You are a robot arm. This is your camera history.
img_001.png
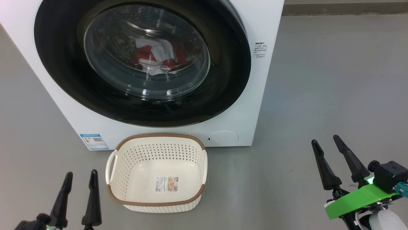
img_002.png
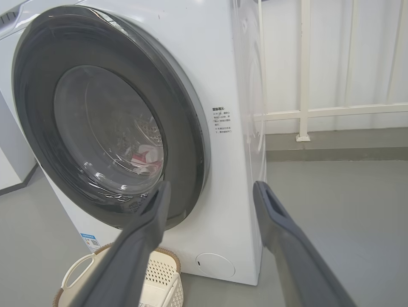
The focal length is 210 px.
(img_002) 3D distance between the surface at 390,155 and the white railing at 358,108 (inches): 10.0
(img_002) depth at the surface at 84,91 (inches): 18.2
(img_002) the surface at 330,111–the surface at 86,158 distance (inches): 39.5
